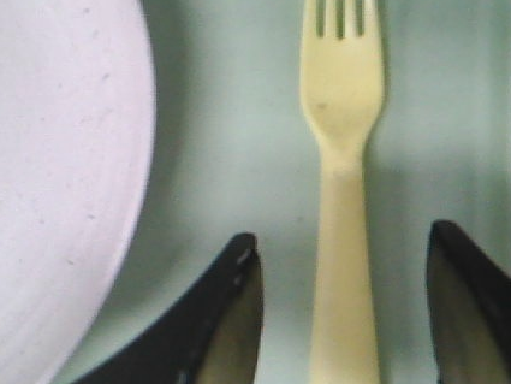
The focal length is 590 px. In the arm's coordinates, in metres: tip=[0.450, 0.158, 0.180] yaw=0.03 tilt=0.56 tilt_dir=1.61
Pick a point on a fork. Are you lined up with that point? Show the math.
Fork: pixel (340, 54)
Where the gripper would land: (354, 260)
Error right in the picture: about -0.003 m
Error up in the picture: about 0.060 m
Picture right, in the arm's axes = (cos(yaw), sin(yaw)) = (cos(0.03), sin(0.03)) = (1.000, 0.030)
Picture up, in the arm's axes = (-sin(yaw), cos(yaw)) = (-0.030, 1.000)
Move = error right * picture right + error up * picture up = -0.003 * (1.000, 0.030) + 0.060 * (-0.030, 1.000) = (-0.005, 0.060) m
Target = tip + move = (0.450, 0.158) + (-0.005, 0.060) = (0.445, 0.218) m
Distance to move = sqrt((-0.005)^2 + 0.060^2) = 0.060 m
Lined up (within 0.02 m)? 0.060 >= 0.02, so no
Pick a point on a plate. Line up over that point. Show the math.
Plate: pixel (55, 72)
Where the gripper would land: (354, 260)
Error right in the picture: about -0.087 m
Error up in the picture: about 0.057 m
Picture right, in the arm's axes = (cos(yaw), sin(yaw)) = (cos(0.03), sin(0.03)) = (1.000, 0.030)
Picture up, in the arm's axes = (-sin(yaw), cos(yaw)) = (-0.030, 1.000)
Move = error right * picture right + error up * picture up = -0.087 * (1.000, 0.030) + 0.057 * (-0.030, 1.000) = (-0.089, 0.054) m
Target = tip + move = (0.450, 0.158) + (-0.089, 0.054) = (0.361, 0.212) m
Distance to move = sqrt((-0.089)^2 + 0.054^2) = 0.104 m
Lined up before the move (within 0.02 m)? 0.104 >= 0.02, so no
